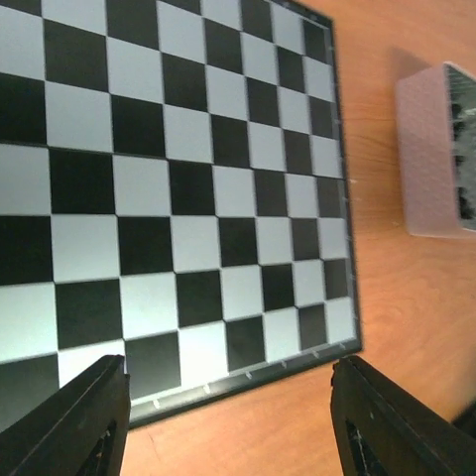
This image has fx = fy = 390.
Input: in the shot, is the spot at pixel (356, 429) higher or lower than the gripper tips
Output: lower
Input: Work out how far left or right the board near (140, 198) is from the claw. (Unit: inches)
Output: left 1.9 in
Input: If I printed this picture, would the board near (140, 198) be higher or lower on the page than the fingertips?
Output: higher
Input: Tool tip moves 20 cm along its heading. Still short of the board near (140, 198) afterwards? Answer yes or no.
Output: no
